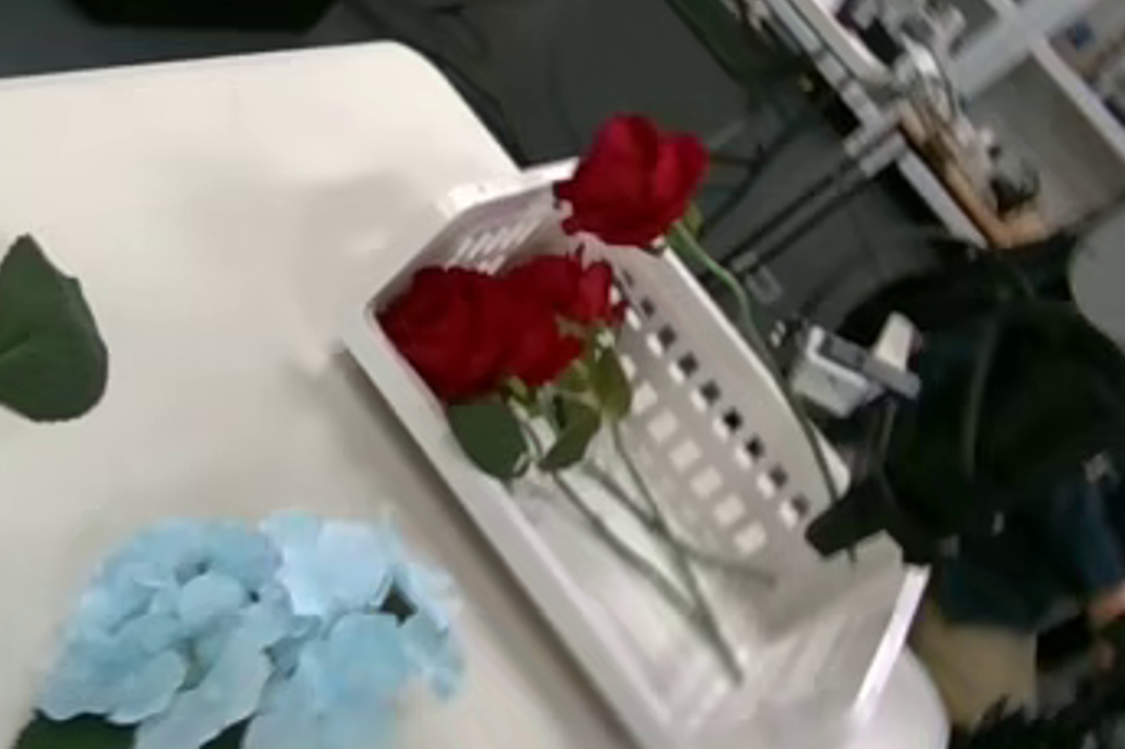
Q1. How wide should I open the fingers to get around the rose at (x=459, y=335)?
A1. I'd estimate 7.7 centimetres.

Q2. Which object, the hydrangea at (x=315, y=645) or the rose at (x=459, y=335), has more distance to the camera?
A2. I'd go with the rose.

